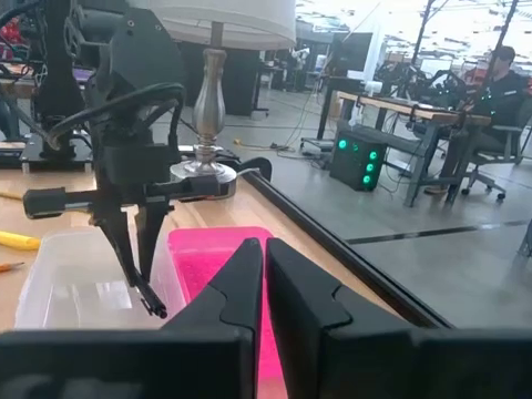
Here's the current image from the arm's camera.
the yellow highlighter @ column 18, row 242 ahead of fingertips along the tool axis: 27.8 cm
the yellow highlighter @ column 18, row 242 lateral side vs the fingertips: Left
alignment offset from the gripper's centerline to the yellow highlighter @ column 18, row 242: 26.4 cm to the left, then 14.0 cm down
